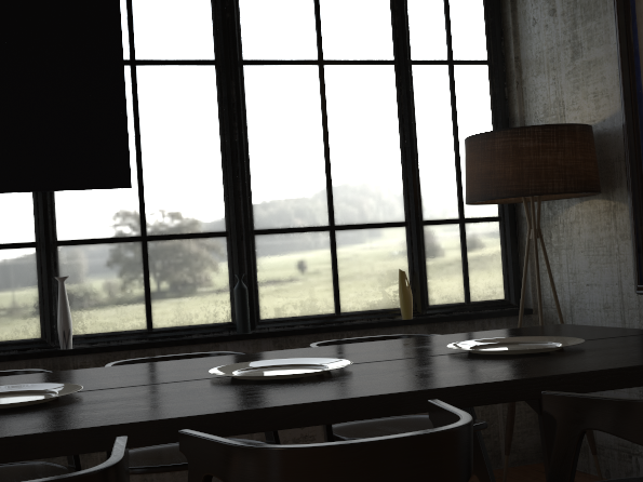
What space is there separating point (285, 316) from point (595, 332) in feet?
6.65

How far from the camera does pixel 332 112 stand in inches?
237

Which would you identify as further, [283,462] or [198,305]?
[198,305]

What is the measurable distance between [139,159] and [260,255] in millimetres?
932

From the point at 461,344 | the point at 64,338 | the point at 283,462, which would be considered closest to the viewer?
the point at 283,462

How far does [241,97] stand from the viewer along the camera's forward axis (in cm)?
577

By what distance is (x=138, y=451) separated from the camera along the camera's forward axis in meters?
4.40

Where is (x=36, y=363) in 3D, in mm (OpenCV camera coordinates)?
(-1571, 677, 5169)

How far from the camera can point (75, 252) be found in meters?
5.38

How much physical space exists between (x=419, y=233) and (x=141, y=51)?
2.08 m

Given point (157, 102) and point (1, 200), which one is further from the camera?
point (157, 102)

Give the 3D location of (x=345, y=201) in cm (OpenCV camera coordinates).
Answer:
(15, -25, 602)

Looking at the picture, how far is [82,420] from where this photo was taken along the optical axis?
8.63 ft

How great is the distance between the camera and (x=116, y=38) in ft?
17.8

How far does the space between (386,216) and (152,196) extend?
1.51 metres

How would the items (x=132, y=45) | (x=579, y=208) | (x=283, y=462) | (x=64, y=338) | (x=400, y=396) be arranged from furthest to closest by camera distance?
(x=579, y=208) → (x=132, y=45) → (x=64, y=338) → (x=400, y=396) → (x=283, y=462)

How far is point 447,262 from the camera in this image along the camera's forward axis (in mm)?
6275

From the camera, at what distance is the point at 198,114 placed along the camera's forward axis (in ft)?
18.7

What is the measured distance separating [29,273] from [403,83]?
8.62 feet

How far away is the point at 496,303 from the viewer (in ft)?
20.9

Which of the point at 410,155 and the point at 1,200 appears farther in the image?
the point at 410,155

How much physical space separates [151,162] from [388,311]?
176 cm

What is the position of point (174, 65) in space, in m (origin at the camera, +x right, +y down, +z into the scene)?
(-0.87, -1.04, 5.64)
